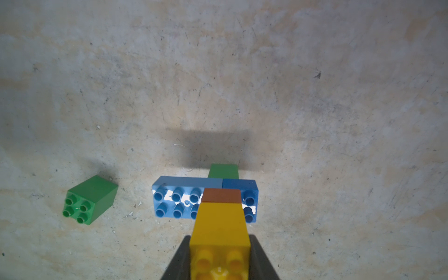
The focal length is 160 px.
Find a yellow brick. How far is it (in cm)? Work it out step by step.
Pixel: (220, 243)
Edges: (190, 241), (249, 241)
Apparent size = 249 − 190 = 59 px
Actual size ≈ 3.1 cm
Depth = focal length × actual size / apparent size = 160 × 3.1 / 59 = 8.4 cm
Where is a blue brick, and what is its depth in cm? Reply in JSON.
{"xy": [175, 202], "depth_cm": 14.0}
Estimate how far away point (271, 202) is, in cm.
20.5
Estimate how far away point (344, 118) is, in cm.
17.3
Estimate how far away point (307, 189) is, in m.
0.20
